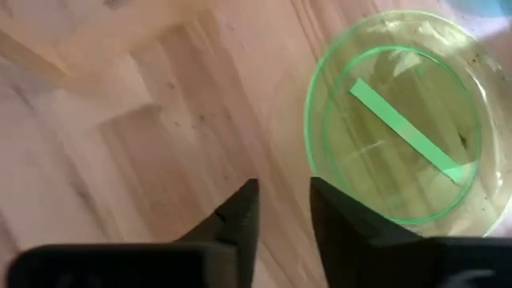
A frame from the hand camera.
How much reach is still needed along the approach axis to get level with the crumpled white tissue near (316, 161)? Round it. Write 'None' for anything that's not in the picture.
None
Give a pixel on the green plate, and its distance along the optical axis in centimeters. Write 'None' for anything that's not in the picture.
(400, 120), 18 cm
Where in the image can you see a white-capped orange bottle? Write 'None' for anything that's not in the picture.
None
